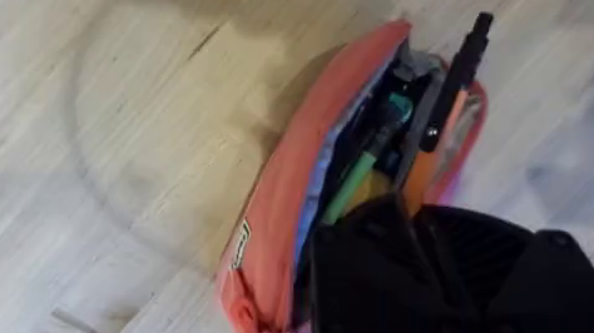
how far is the spot at (207, 237) from the spot at (251, 60) in real life
(Unit: centimeters) Number only.
Answer: 12.8
I'd like to know the distance between the spot at (325, 163) and the spot at (544, 202). (Unit: centimeters) Number only.
Answer: 22.6
What's the z-distance of the spot at (544, 202) from the camera, in centimeters? Number only.
Answer: 35.3
The spot at (325, 163) further away than the spot at (161, 272)? True or false?
Answer: false
Tell me the distance from the viewpoint to the spot at (584, 1). (Unit: centimeters) Number only.
Answer: 32.9
If I'm looking through this camera, how far away is the spot at (207, 237), in centimeters? Number only.
Answer: 32.7
Looking at this photo, what's the depth of the spot at (251, 60), in centimeters? Number only.
Answer: 31.0
How far is the spot at (584, 1) away from the spot at (535, 79), in centimeters? Number only.
Answer: 6.3
